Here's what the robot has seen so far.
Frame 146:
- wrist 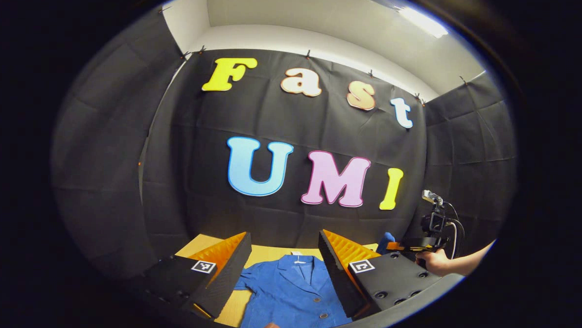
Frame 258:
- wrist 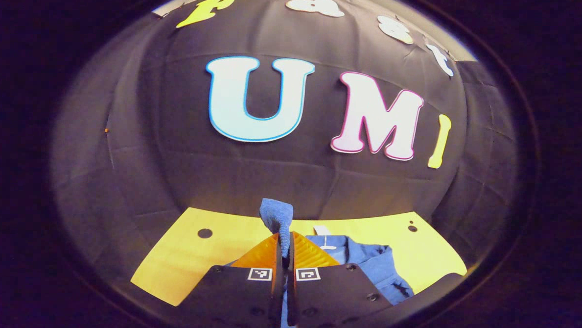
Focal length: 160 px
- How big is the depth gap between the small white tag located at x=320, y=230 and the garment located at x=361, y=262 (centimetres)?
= 18.3
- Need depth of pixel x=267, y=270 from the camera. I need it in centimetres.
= 6.9
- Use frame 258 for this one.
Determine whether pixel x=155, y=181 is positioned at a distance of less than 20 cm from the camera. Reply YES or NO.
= NO
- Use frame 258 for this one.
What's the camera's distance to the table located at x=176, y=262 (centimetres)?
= 26.8
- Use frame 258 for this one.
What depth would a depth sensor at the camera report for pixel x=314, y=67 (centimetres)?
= 39.3
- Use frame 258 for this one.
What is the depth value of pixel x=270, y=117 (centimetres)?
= 44.3
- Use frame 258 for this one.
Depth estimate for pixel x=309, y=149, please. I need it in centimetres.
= 49.2
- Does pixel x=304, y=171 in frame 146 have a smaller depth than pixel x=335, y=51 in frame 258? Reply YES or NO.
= NO
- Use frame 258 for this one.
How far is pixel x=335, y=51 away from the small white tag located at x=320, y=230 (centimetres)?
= 71.0
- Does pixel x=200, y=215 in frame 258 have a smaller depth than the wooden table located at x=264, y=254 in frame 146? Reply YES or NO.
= YES
